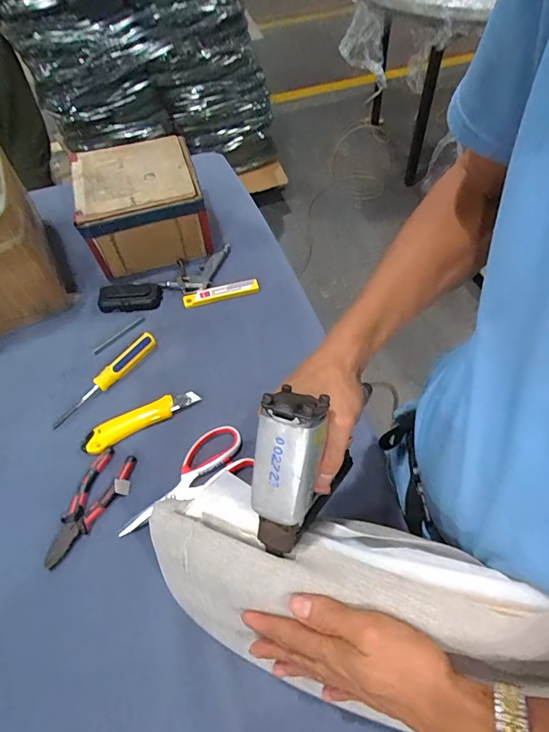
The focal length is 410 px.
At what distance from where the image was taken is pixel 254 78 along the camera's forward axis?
176.3 cm

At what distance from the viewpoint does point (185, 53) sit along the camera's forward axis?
157.7 centimetres

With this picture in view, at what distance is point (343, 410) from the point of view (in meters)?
0.315

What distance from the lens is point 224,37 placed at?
1571 mm

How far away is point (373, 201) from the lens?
2.085 metres

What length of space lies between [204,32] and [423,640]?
1.923m

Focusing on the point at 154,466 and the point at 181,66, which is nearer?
the point at 154,466

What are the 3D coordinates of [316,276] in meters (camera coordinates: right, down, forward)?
(0.180, -0.386, 1.774)

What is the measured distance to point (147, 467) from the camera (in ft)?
1.845

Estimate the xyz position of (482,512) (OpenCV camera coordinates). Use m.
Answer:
(0.156, 0.110, 0.308)

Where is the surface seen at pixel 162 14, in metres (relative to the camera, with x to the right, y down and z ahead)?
(-0.392, -1.233, 1.439)

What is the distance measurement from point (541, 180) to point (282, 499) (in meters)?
0.249

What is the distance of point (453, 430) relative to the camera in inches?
13.43

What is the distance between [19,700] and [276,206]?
1.981 meters

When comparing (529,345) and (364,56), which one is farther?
(364,56)

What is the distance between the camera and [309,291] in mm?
1728

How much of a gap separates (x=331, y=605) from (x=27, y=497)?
452mm

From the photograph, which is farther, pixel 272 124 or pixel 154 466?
pixel 272 124

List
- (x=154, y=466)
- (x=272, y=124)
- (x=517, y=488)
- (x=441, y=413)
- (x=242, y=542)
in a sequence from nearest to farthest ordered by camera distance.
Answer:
1. (x=517, y=488)
2. (x=242, y=542)
3. (x=441, y=413)
4. (x=154, y=466)
5. (x=272, y=124)

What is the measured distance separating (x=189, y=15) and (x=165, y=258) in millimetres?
1242

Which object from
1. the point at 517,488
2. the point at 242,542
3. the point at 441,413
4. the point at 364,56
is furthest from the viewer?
the point at 364,56

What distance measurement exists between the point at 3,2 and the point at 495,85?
182.0 cm

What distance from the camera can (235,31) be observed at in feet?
5.141
